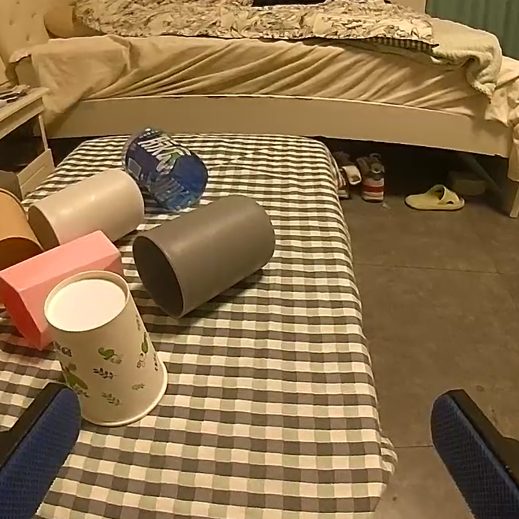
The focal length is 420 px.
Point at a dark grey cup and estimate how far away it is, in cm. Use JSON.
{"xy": [203, 252], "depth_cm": 30.7}
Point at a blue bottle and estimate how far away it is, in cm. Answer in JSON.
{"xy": [166, 170], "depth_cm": 42.2}
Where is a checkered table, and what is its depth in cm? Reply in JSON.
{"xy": [258, 389], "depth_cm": 27.7}
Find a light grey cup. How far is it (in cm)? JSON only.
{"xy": [90, 214], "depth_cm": 36.2}
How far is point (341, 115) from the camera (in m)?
1.31
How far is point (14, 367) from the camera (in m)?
0.28
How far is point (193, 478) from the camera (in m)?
0.22
